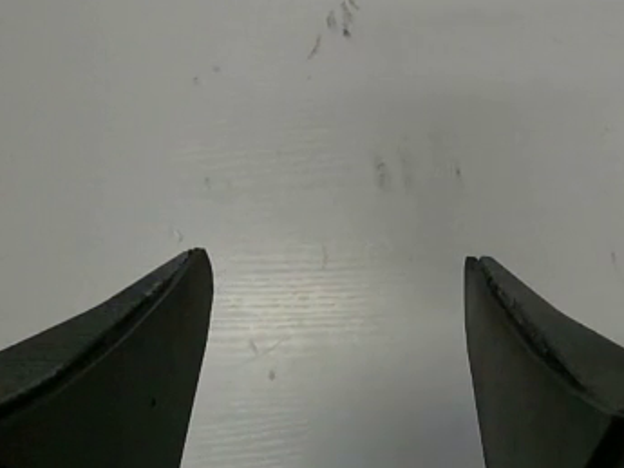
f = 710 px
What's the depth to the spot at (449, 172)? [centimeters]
35.1 cm
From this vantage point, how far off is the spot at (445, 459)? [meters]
0.329 m
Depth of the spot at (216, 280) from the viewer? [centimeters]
35.0 cm
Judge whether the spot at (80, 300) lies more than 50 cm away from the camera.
no
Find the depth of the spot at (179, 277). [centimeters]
12.8 cm
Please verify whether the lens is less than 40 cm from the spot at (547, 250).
yes
